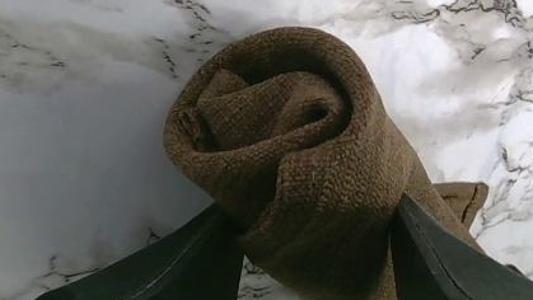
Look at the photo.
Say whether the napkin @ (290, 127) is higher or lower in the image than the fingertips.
higher

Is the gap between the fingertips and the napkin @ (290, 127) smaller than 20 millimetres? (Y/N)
N

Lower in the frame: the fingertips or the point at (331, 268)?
the point at (331, 268)

